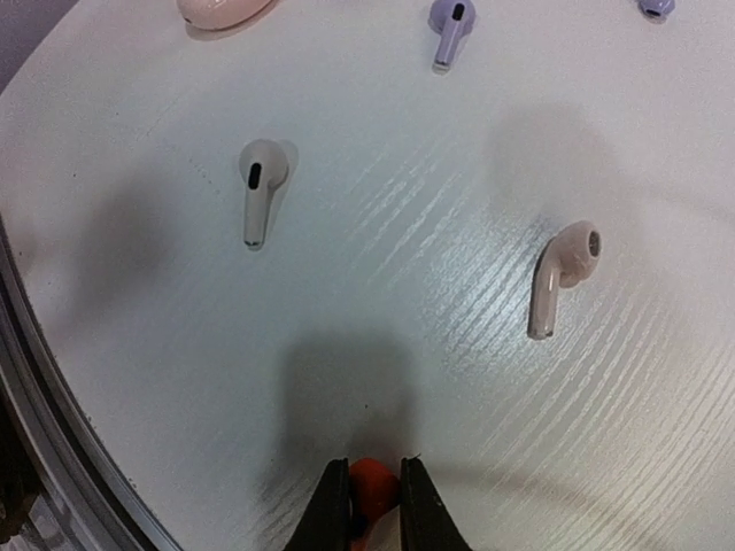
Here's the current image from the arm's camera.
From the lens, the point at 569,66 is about 112 millimetres away.
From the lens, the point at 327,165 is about 118 millimetres away.
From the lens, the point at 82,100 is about 150 millimetres away.
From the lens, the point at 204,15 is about 130 millimetres away.
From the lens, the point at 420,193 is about 112 millimetres away.
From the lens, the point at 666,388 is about 89 millimetres away.
